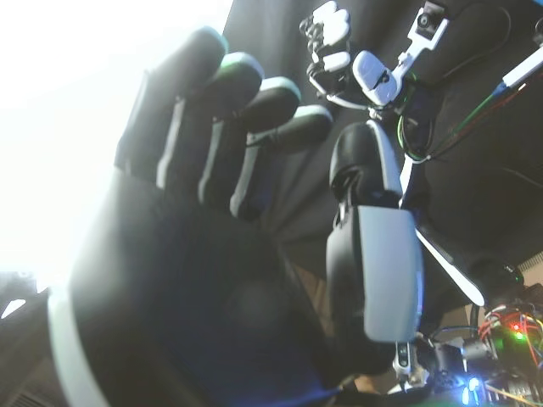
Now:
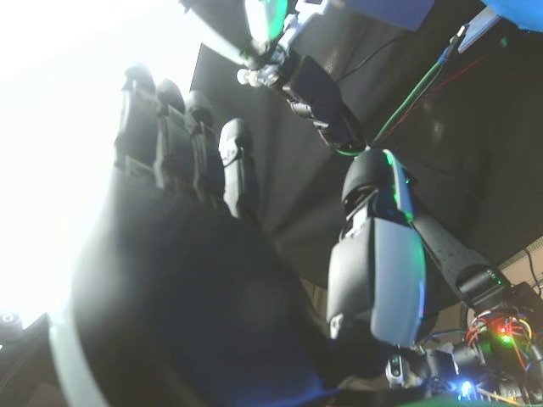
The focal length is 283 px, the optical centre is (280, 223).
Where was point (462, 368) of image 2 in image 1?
[472, 363]
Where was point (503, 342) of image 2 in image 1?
[516, 339]
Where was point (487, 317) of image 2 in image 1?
[501, 312]
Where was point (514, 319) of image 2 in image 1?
[529, 318]
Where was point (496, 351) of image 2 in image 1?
[509, 347]
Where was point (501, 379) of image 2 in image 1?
[511, 375]
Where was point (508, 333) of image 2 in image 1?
[522, 330]
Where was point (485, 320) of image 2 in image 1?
[499, 315]
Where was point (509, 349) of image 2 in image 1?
[522, 346]
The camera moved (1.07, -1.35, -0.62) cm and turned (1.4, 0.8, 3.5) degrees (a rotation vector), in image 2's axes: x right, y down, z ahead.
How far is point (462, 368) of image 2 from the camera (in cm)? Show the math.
In image 1: (472, 363)
Lens distortion: too large to triangulate
Depth by eye ≈ 29.9 cm
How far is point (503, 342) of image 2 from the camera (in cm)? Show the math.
In image 1: (516, 339)
Lens distortion: too large to triangulate
Depth by eye ≈ 26.7 cm
